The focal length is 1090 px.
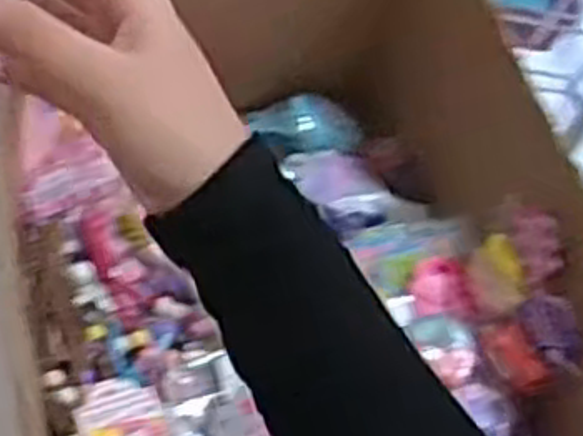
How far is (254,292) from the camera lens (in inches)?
15.87

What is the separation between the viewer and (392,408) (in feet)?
1.342

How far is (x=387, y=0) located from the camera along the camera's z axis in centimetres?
79.7

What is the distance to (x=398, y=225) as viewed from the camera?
752mm

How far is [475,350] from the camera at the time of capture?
0.692 metres

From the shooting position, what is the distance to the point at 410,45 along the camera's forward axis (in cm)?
79.7

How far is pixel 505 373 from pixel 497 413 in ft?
0.094

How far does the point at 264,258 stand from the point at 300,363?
0.041 metres

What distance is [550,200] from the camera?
67.0 centimetres

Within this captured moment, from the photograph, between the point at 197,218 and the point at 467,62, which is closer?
the point at 197,218

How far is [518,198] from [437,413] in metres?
0.314

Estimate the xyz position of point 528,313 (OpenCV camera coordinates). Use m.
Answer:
(0.140, 0.058, 0.676)

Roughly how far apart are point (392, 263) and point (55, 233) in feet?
0.729

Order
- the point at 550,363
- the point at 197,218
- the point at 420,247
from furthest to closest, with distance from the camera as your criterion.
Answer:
the point at 420,247 > the point at 550,363 > the point at 197,218

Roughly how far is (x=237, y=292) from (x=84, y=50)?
0.105 m

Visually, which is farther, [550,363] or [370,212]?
[370,212]

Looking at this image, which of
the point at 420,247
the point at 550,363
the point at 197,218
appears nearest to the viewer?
the point at 197,218

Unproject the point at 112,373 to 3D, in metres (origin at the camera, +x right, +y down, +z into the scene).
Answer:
(-0.113, 0.099, 0.680)

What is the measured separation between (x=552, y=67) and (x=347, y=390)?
0.818 m

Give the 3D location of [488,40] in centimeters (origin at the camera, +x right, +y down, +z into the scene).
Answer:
(12.2, -11.1, 70.6)

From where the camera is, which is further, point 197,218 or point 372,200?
point 372,200

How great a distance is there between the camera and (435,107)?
79.2 centimetres

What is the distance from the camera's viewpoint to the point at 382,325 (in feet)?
1.331
